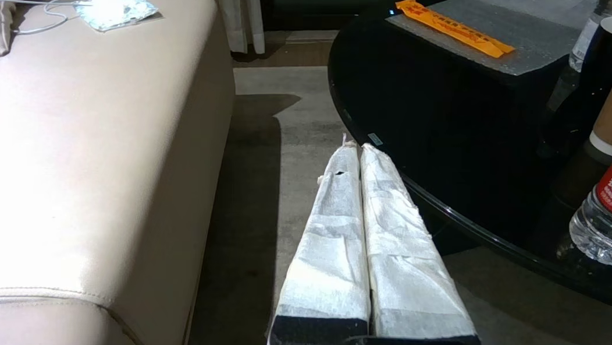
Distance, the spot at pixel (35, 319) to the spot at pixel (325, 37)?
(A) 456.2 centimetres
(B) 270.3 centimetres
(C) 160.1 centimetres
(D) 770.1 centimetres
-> C
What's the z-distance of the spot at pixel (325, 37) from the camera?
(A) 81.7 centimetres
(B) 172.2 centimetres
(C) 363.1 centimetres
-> B
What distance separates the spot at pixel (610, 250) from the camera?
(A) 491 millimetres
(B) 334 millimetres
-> B
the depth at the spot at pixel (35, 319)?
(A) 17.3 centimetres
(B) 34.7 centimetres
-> B
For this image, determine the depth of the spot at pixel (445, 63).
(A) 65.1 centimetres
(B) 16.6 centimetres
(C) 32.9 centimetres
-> A
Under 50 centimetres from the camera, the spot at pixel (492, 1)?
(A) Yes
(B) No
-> B
